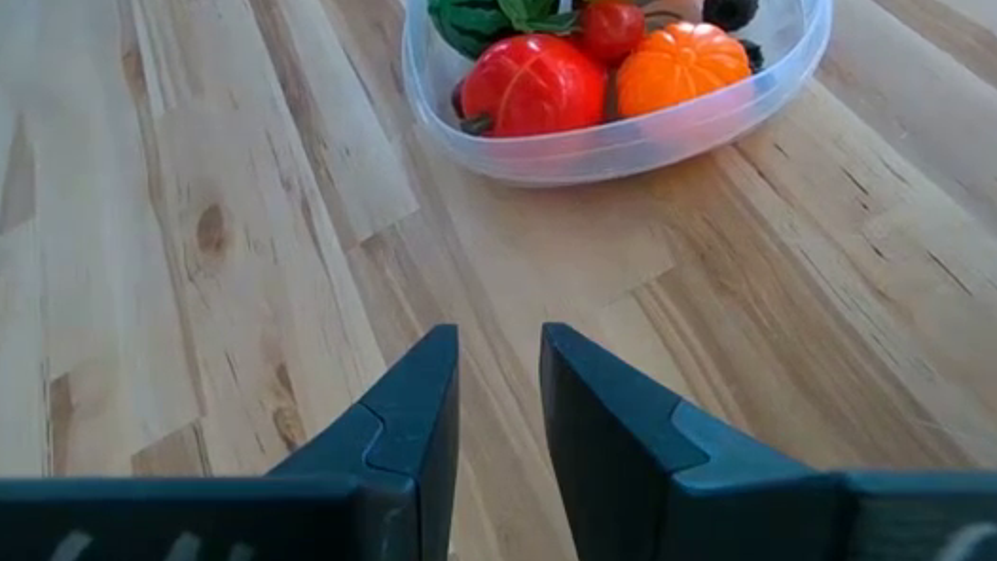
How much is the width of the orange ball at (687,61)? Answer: Approximately 32 millimeters
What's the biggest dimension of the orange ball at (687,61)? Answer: Approximately 51 millimeters
